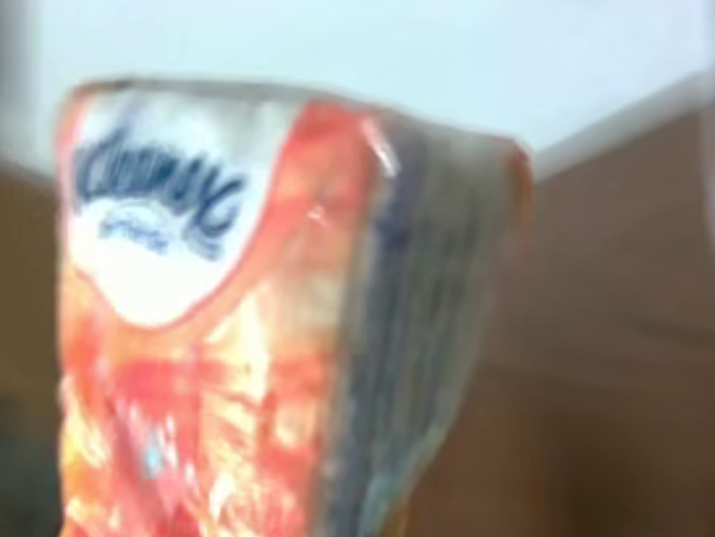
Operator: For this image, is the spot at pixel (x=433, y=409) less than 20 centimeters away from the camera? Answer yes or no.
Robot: yes
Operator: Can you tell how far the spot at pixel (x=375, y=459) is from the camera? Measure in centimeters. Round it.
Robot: It's roughly 8 centimeters from the lens.
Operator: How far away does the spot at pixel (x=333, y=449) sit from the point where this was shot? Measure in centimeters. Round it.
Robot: Close to 8 centimeters.
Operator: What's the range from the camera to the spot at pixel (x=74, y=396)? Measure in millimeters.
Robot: About 93 millimeters from the camera.
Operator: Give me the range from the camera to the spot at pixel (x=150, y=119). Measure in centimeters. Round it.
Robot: Approximately 9 centimeters.
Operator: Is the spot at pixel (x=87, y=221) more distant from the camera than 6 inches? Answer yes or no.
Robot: no
